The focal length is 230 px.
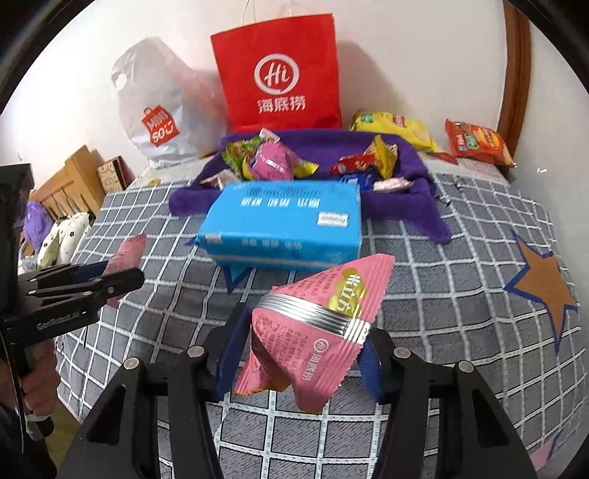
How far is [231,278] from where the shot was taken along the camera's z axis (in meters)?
0.23

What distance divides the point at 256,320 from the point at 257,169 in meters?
0.23

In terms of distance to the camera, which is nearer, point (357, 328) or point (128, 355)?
point (357, 328)

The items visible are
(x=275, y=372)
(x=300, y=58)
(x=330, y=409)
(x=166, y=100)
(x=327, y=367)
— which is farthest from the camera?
(x=166, y=100)

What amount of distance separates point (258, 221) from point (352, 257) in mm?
90

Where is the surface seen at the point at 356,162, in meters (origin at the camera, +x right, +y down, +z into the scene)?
(0.076, -0.117, 0.281)

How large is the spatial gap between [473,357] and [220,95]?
2.091 ft

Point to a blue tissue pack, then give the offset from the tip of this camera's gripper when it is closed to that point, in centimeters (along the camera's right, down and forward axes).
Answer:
(283, 224), offset (-1.5, -5.9, 6.9)

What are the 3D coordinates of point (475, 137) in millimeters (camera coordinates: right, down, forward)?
(405, -260, 357)

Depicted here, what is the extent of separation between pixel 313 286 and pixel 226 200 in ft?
0.56

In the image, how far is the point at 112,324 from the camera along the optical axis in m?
0.20

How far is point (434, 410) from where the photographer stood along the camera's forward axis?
0.13 meters

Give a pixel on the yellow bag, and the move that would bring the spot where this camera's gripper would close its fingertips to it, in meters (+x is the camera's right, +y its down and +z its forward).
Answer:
[398, 129], offset (0.197, -0.281, 0.250)

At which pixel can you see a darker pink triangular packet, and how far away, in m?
(316, 327), 0.086 m

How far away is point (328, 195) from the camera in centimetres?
21.4

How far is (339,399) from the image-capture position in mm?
147

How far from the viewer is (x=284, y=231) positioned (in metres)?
0.19

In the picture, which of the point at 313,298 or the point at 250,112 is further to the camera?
the point at 250,112

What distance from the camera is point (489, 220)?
24.8 centimetres

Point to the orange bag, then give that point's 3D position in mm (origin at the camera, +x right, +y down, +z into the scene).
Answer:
(475,140), at (400, -252, 355)

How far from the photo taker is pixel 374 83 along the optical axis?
0.40m
